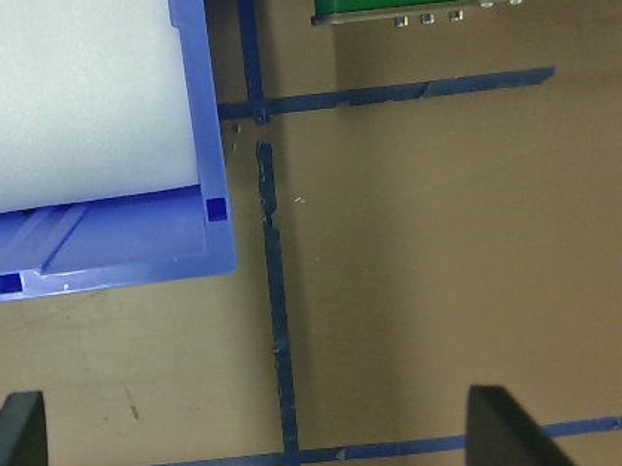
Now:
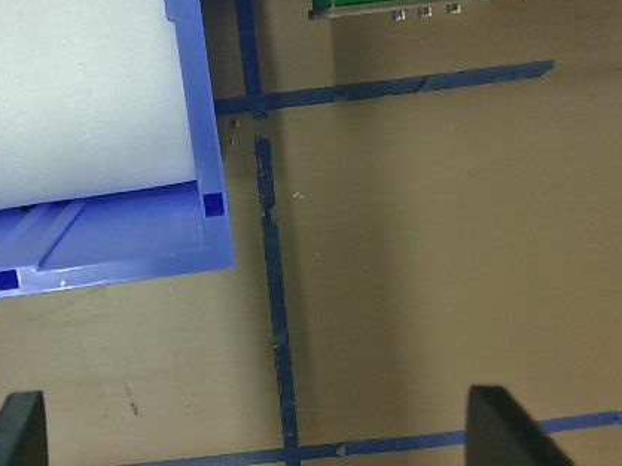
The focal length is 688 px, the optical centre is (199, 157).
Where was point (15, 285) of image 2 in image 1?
[18, 288]
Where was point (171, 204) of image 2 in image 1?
[174, 208]
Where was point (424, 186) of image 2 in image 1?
[425, 192]
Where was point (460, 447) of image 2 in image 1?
[461, 451]
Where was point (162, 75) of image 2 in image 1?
[165, 79]
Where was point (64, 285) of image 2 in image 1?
[67, 288]
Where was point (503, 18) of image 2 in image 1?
[505, 25]
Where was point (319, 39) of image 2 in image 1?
[321, 45]
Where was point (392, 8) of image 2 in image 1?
[394, 14]
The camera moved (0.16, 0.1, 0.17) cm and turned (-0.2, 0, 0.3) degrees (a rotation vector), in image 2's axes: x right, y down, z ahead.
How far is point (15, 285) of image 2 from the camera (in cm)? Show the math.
Match in image 1: (18, 288)
Lens distortion: small
Corrected for the turn = (18, 288) rotated by (0.2, 0, -0.3) degrees = (19, 286)
Shift in x = 19 - 15 = 4 px, too small to triangulate
Depth: about 30.4 cm
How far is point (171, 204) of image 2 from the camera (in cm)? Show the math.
Match in image 1: (174, 208)
Lens distortion: small
Corrected for the turn = (174, 208) rotated by (0.2, 0, -0.3) degrees = (174, 206)
Shift in x = 174 - 171 = 3 px, too small to triangulate
Depth: about 37.8 cm
